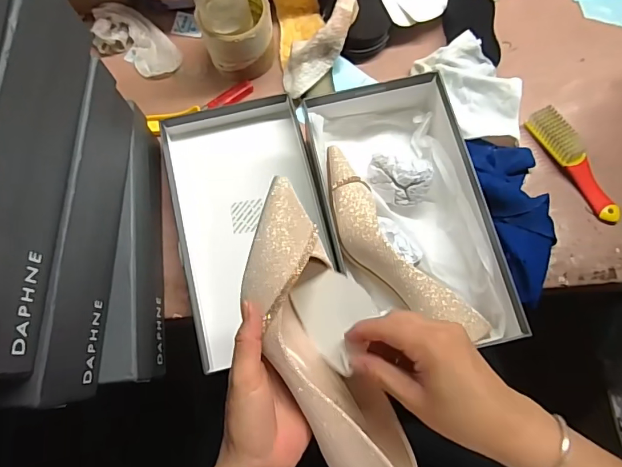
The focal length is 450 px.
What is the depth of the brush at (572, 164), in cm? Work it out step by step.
Edges: (534, 112), (619, 219)
True size across the view ≈ 16.8 cm
Apparent size = sqrt((619 - 534)^2 + (219 - 112)^2) = 137 px
Distance from the camera = focal length * true size / apparent size = 450 * 16.8 / 137 = 55.2 cm
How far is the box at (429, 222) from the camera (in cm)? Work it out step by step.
Edges: (387, 81), (481, 345)
True size across the view ≈ 31.3 cm
Apparent size = sqrt((481 - 387)^2 + (345 - 81)^2) = 280 px
Distance from the camera = focal length * true size / apparent size = 450 * 31.3 / 280 = 50.3 cm
